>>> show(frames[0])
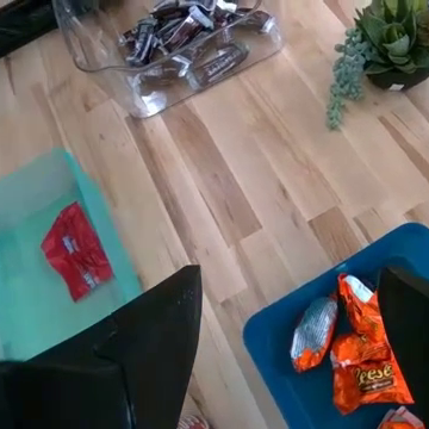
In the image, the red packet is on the left.
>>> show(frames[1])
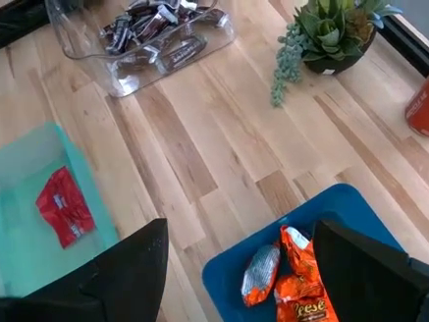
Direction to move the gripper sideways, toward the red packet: left.
